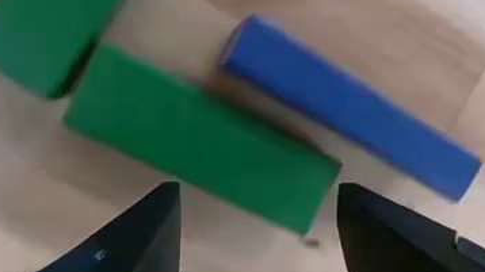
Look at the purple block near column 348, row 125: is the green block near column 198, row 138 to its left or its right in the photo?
left

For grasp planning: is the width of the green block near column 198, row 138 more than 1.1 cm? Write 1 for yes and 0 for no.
1

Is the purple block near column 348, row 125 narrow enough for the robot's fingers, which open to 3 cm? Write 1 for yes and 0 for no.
1

